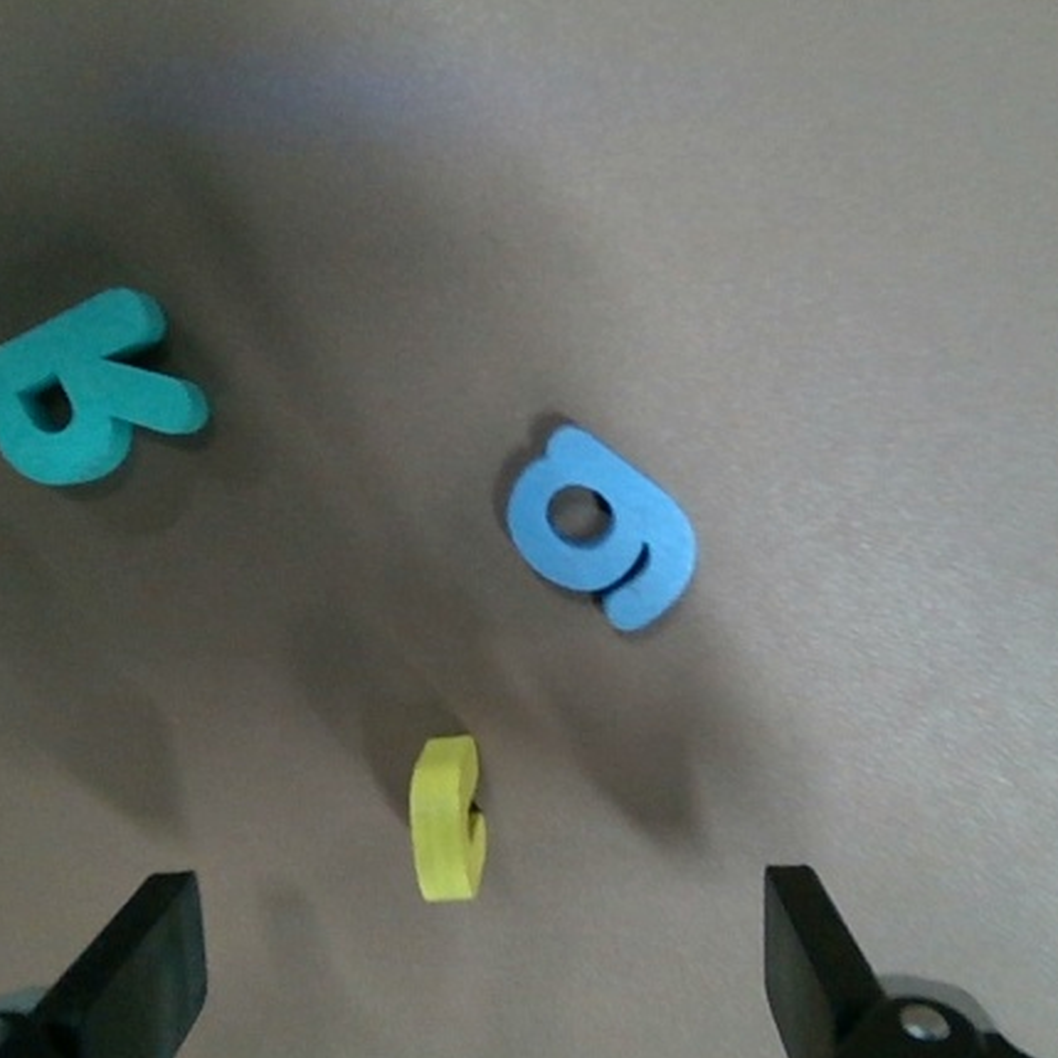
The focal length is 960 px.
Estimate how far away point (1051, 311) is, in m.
0.158
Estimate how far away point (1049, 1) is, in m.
0.152
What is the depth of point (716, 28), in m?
0.154
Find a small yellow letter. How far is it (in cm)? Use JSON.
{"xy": [447, 817], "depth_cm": 14.9}
